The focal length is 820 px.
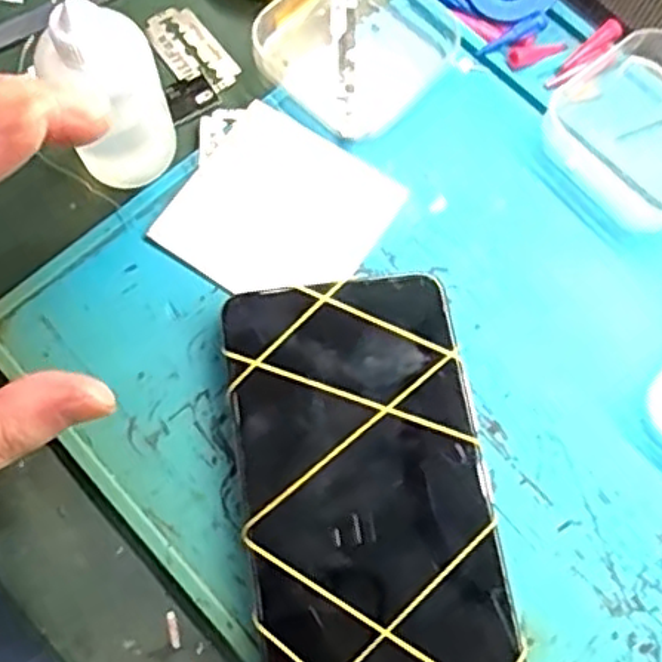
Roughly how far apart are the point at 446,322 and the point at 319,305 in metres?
0.04

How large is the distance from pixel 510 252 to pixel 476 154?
0.04 m

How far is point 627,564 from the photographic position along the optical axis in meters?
0.26

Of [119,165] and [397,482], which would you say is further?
[119,165]

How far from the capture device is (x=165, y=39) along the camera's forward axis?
311 mm

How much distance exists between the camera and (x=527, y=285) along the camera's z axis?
28.9 centimetres

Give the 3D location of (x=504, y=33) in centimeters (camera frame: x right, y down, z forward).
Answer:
(6.5, -11.3, 31.4)

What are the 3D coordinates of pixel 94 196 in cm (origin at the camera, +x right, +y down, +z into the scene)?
(-8.5, -4.8, 29.1)

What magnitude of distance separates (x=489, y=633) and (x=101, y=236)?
179 millimetres

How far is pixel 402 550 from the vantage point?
0.809 ft

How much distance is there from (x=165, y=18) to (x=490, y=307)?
0.549 feet

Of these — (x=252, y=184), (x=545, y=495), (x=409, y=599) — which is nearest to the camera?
(x=409, y=599)

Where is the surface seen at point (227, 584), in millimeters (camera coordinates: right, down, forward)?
(-31, 76, 249)

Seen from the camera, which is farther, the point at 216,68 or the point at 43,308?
the point at 216,68

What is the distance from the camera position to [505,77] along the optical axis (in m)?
0.31

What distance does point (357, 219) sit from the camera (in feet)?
0.95

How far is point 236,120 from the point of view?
300mm

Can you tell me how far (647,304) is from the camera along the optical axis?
0.29 meters

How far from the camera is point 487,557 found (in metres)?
0.25

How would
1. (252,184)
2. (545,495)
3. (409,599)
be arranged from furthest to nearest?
(252,184), (545,495), (409,599)

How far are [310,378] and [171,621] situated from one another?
8.4 cm

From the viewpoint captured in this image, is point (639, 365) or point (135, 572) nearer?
point (135, 572)

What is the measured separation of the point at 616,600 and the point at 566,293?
10.1 cm
